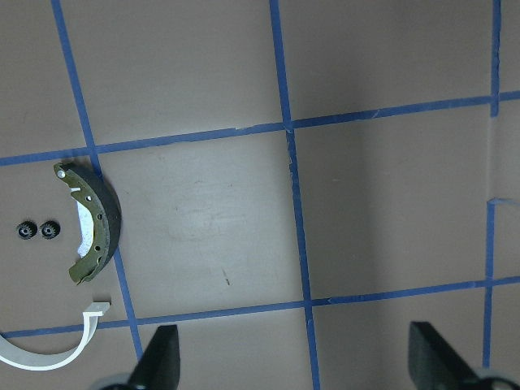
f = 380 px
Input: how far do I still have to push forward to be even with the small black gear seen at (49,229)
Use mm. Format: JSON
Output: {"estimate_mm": 316}
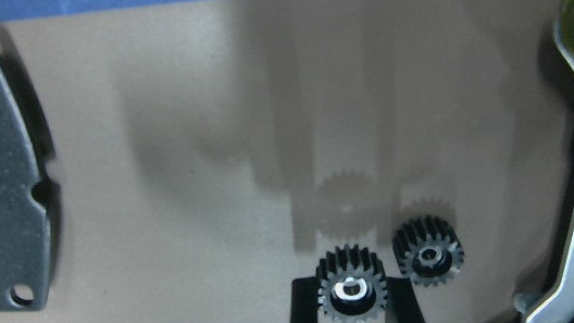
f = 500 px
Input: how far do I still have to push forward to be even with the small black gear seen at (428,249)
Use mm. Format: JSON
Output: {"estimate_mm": 8}
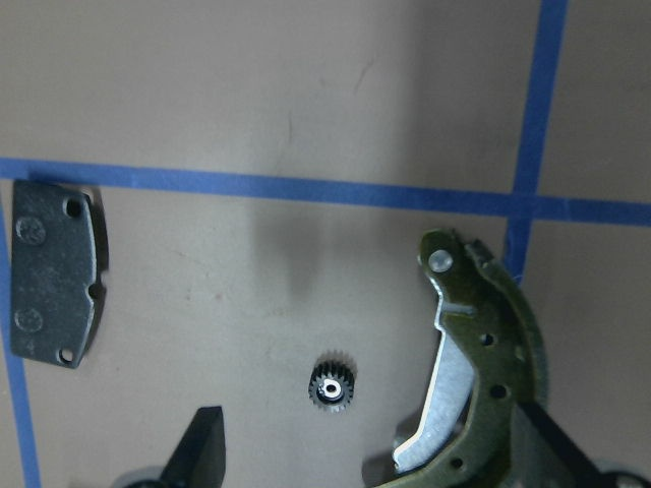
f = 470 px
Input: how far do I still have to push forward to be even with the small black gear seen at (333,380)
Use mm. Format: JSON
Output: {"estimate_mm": 61}
